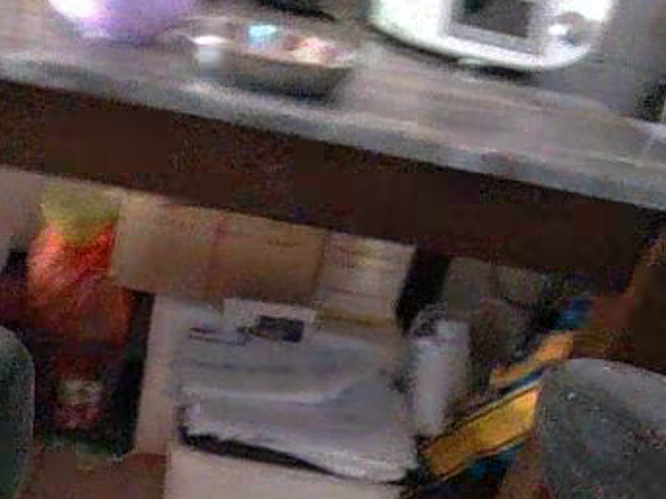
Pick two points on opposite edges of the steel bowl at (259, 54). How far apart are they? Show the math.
True size ~ 12.2 cm
Opposite edges: (191, 43), (350, 70)
Apparent size = sqrt((350 - 191)**2 + (70 - 43)**2) = 161 px
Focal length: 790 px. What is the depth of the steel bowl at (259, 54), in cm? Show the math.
Depth = focal length * true size / apparent size = 790 * 12.2 / 161 = 59.9 cm
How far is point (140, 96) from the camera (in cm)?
57.0
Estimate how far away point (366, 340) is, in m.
1.185
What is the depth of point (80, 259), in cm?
118.3
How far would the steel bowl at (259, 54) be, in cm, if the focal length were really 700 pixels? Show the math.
Depth = focal length * true size / apparent size = 700 * 12.2 / 161 = 53.0 cm
